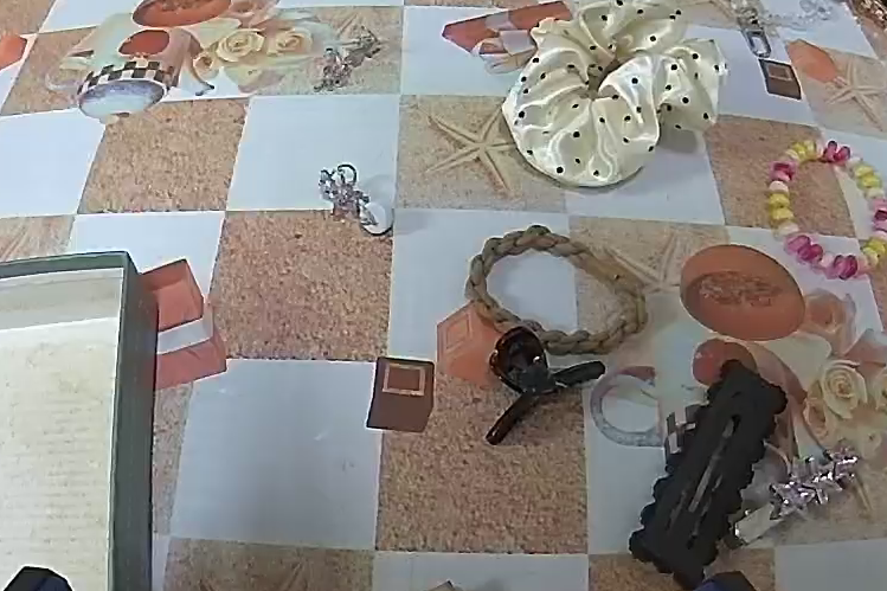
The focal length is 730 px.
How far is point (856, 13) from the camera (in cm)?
33.0
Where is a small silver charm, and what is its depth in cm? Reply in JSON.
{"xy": [334, 182], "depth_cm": 27.9}
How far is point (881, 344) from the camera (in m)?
0.243
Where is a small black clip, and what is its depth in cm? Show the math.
Pixel: (519, 359)
Endpoints: (502, 336), (543, 399)
Size in pixels = sqrt((543 - 502)^2 + (399 - 336)^2) = 75 px
Physical size: about 2.4 cm
Depth = focal length * physical size / size in pixels = 730 * 2.4 / 75 = 23.4 cm
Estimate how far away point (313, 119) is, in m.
0.300
